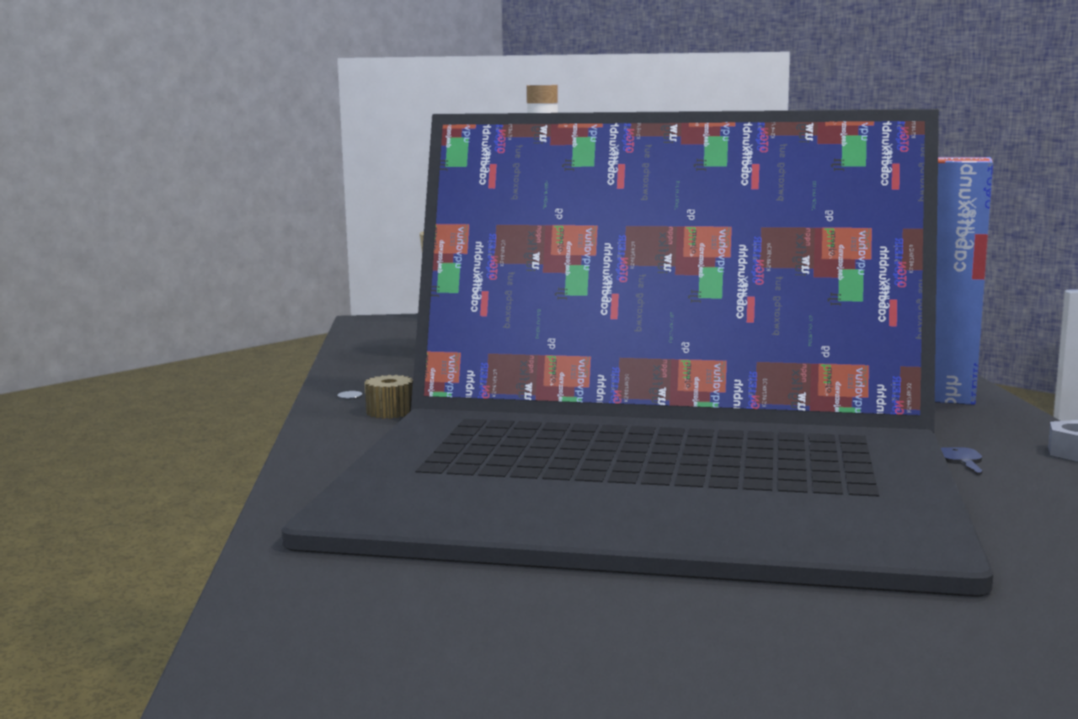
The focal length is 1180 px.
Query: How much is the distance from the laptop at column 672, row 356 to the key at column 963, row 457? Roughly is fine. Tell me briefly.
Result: roughly 8 in
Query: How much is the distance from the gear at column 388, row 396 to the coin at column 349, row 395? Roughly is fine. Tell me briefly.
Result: roughly 3 in
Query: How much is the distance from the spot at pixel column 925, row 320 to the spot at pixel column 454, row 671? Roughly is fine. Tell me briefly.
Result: roughly 17 in
